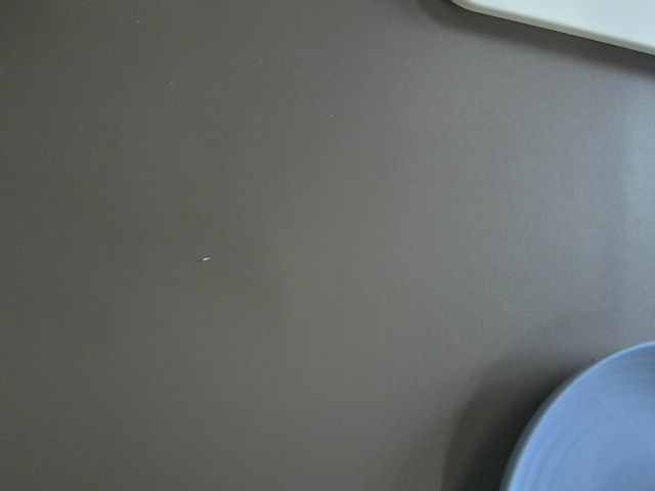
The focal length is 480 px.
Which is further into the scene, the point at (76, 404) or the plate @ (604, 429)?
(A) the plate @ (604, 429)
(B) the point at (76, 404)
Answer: (A)
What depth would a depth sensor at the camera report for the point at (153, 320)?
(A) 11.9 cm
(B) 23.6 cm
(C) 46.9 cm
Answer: (B)
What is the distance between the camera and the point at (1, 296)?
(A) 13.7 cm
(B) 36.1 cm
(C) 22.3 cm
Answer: (C)
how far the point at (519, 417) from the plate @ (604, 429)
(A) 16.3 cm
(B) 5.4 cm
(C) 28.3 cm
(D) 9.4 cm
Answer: (B)
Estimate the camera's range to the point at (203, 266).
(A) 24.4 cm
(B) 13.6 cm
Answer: (A)
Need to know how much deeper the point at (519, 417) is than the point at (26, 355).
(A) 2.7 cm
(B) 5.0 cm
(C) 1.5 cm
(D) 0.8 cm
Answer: (B)
